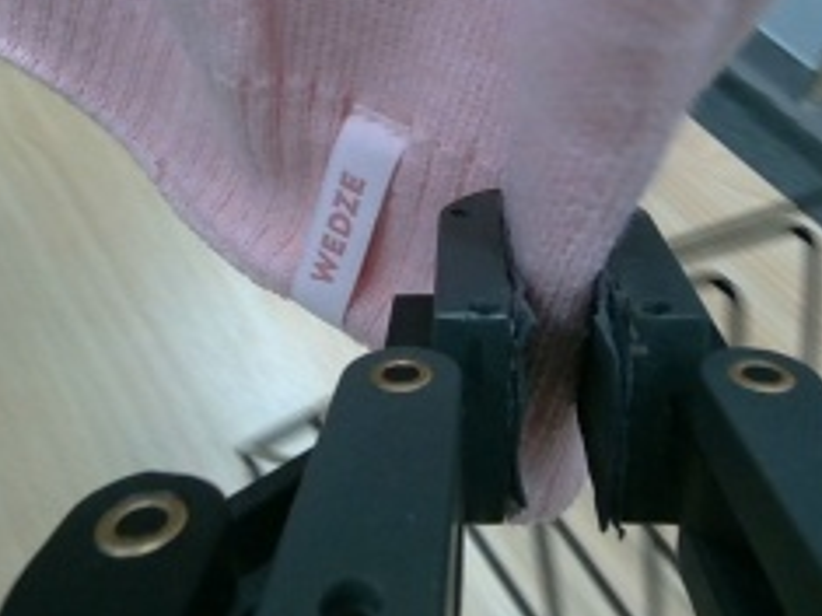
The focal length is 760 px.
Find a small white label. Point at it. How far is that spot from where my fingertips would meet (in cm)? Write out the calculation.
Where the fingertips would meet: pixel (534, 250), depth ≈ 11.2 cm
Small white label: pixel (369, 141), depth ≈ 12.9 cm
Forward = object depth - fingertip depth = 12.9 - 11.2 = 1.7 cm
Right of the fingertips ≈ -2.7 cm
Down from the fingertips ≈ -1.7 cm
Straight-line distance = √(forward² + right² + down²) = √(1.7² + (-2.7)² + (-1.7)²) = 3.6 cm
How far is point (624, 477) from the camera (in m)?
0.079
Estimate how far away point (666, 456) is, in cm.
7.8
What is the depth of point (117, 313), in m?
0.349
